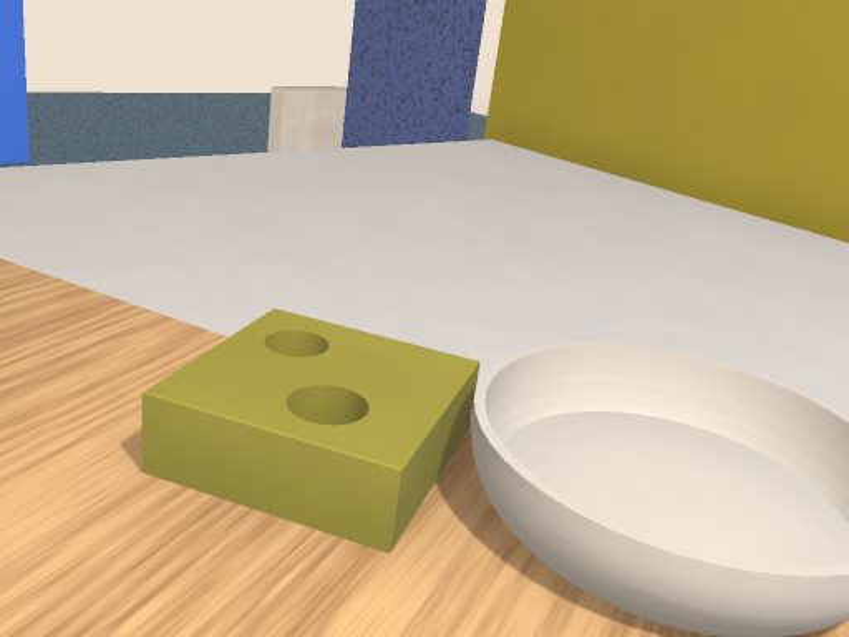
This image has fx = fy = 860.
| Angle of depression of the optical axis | 22 deg |
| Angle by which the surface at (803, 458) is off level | 63 deg |
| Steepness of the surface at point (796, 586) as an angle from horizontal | 89 deg |
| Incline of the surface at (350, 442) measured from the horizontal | 0 deg |
